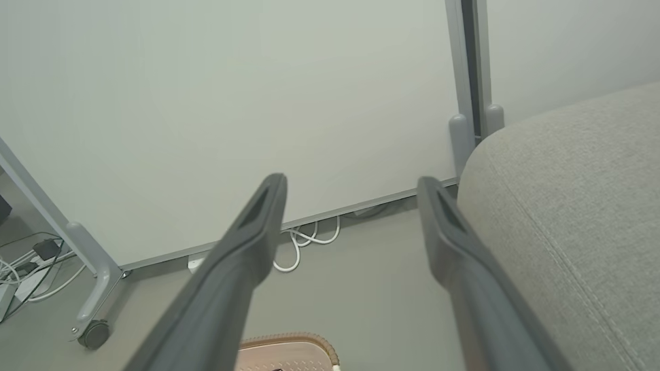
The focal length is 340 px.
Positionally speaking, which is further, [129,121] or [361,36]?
[129,121]

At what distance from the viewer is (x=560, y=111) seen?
0.404 meters

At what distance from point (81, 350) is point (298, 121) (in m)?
0.760

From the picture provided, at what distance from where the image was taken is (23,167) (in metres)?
0.768

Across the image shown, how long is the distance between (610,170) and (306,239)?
0.716 m

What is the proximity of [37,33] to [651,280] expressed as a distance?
3.026 feet

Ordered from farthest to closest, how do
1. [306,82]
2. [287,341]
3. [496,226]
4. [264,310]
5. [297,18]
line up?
[264,310]
[306,82]
[297,18]
[287,341]
[496,226]

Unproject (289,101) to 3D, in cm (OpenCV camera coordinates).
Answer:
(-8.3, -17.4, 68.4)

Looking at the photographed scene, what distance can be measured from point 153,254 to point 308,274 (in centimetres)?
43.0

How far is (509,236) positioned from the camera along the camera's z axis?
12.30 inches

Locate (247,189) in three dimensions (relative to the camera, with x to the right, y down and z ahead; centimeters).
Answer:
(-19.3, 0.7, 79.9)

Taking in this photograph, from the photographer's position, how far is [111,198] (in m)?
0.814

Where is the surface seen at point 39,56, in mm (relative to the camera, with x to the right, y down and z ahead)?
(-552, -246, 633)

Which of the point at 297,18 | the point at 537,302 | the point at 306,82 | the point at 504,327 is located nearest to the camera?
the point at 504,327

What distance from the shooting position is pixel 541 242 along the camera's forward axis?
273 mm

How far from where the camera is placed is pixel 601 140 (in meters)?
0.309

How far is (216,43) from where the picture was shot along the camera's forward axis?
621 mm

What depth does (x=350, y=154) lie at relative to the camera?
2.468ft

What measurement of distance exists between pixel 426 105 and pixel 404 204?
0.300 meters

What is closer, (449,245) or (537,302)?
(449,245)

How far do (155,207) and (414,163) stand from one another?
0.630m

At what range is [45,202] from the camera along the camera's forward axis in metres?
0.817

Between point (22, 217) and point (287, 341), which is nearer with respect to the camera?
point (287, 341)
